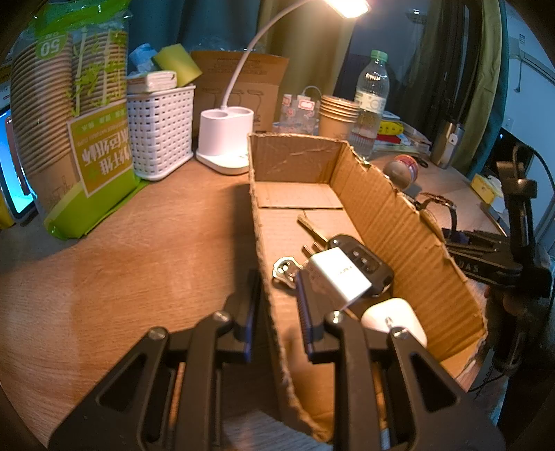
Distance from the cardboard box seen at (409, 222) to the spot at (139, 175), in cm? approximately 30.7 centimeters
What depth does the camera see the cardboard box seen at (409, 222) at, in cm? approximately 15.3 centimeters
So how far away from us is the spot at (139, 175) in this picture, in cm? approximately 23.2 centimeters
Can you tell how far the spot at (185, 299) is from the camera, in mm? approximately 139 millimeters
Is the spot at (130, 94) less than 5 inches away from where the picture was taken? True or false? false
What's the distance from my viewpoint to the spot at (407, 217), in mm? approximately 156 millimeters
